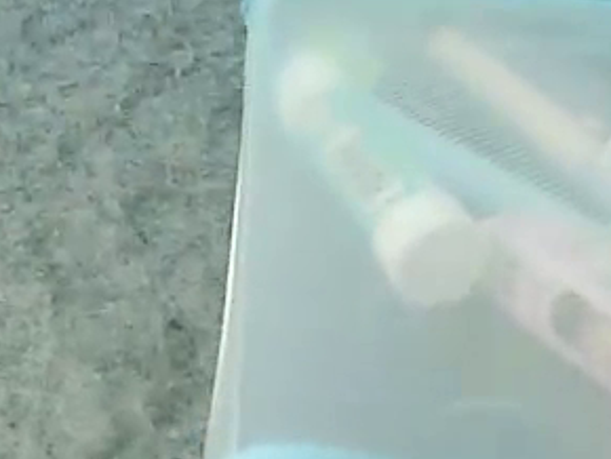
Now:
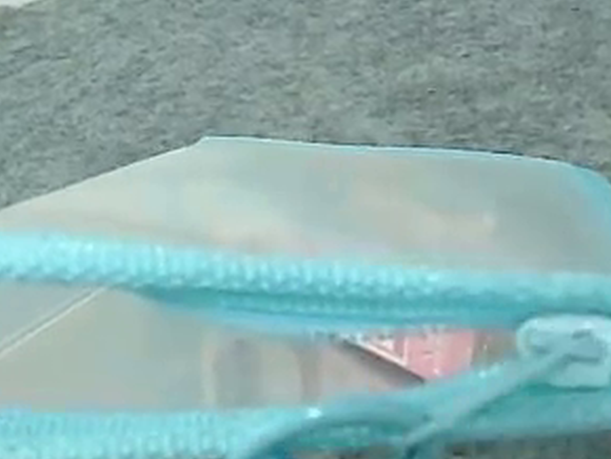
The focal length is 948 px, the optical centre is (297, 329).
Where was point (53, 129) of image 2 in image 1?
out of view
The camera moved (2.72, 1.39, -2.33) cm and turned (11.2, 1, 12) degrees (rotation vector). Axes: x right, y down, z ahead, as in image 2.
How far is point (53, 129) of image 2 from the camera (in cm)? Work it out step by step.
In image 1: out of view, so can't triangulate
Depth by eye ≈ 36.6 cm
